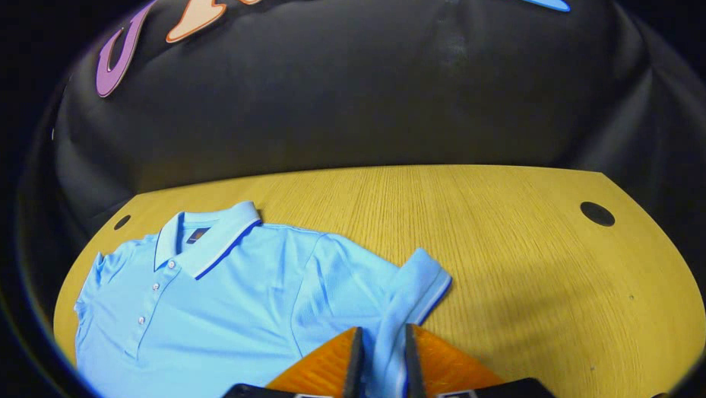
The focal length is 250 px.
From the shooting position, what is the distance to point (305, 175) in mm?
367

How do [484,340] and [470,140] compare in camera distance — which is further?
[470,140]

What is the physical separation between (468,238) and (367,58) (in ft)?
0.900

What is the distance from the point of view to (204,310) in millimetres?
162

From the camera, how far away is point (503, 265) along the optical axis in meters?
0.163

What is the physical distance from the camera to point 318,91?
0.991 ft

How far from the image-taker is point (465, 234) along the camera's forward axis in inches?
8.04

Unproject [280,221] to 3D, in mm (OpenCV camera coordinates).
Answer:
(-82, 26, 265)

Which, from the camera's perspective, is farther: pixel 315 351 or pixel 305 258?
pixel 305 258

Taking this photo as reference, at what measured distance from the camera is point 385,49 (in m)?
0.259

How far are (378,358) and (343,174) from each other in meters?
0.281

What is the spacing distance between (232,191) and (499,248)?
14.81 inches

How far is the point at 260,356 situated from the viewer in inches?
4.92

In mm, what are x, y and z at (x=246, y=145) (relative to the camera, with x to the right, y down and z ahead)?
(-173, -100, 359)

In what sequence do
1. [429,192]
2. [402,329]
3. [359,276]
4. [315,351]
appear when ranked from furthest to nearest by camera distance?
[429,192] > [359,276] > [402,329] > [315,351]

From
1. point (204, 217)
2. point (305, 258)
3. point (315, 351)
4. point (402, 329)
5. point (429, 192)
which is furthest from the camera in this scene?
point (204, 217)

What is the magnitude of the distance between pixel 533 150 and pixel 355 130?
0.290 m

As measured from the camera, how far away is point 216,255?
226mm

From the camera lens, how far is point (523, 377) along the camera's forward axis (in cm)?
7.7

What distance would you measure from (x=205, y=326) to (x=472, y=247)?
243 millimetres

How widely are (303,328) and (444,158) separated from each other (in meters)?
0.321

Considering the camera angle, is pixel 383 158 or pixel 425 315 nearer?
pixel 425 315

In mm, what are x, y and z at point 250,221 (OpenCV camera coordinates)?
(-124, 28, 273)
